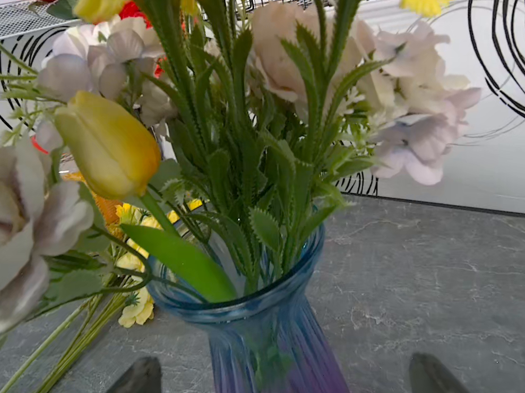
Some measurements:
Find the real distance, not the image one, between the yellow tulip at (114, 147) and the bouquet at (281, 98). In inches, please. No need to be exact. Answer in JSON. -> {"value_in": 3}
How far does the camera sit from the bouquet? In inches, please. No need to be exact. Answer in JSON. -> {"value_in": 6}
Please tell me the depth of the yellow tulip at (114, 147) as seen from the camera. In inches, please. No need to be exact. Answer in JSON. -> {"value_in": 6}
